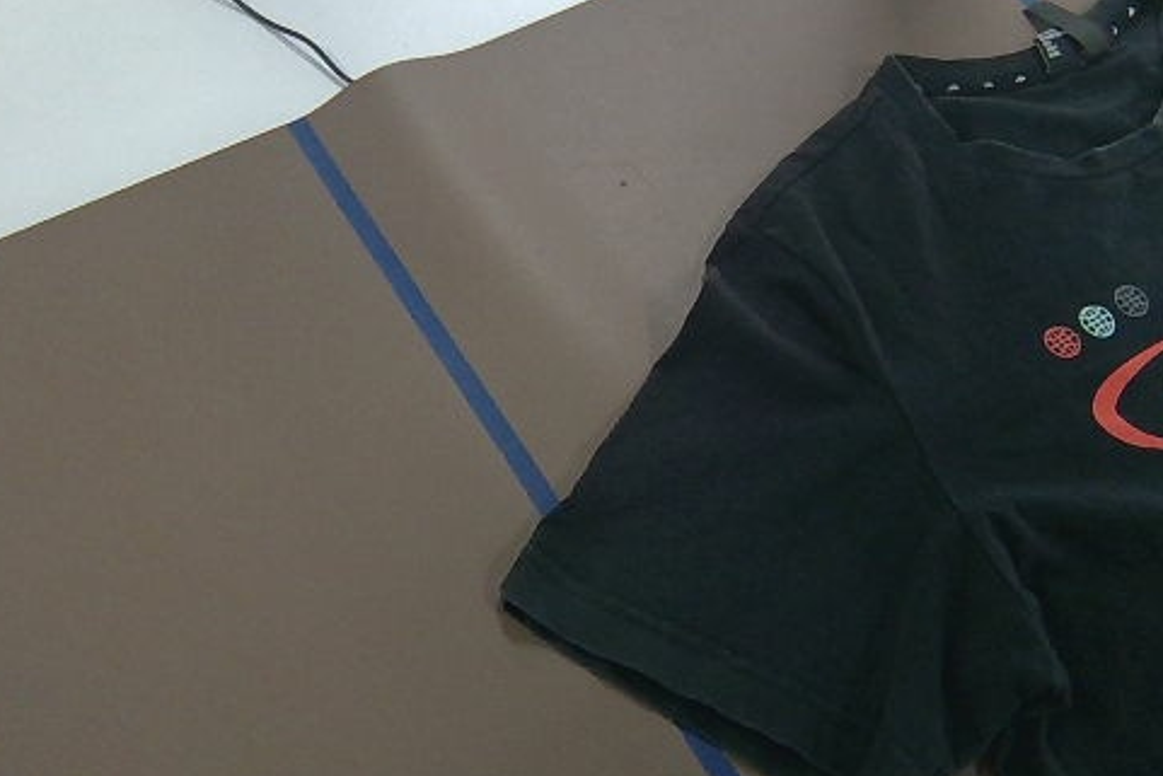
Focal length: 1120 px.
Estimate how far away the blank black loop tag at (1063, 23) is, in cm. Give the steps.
True size ≈ 5.0 cm
Opposite edges: (1033, 5), (1107, 49)
Size in pixels = √((1107 - 1033)² + (49 - 5)²) = 86 px
Distance = focal length × true size / size in pixels = 1120 × 5.0 / 86 = 65.1 cm
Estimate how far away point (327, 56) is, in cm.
72.6
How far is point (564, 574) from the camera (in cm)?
45.6
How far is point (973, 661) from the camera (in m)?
0.447
